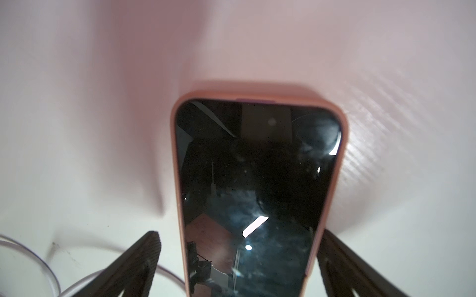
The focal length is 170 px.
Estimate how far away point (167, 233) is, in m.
0.113
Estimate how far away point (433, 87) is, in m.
0.063
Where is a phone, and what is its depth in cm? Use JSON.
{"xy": [258, 150], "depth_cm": 7.6}
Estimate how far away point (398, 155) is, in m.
0.074
